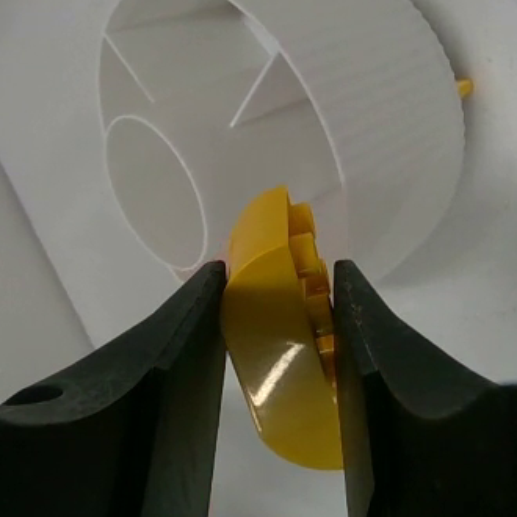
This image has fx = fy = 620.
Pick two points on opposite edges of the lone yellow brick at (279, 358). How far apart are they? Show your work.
Actual span ≈ 6.4 cm
Edges: (268, 191), (287, 459)
Span in pixels = √((287 − 268)² + (459 − 191)²) = 269 px
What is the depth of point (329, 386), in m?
0.135
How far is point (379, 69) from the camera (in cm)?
20.6
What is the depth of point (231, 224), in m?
0.214
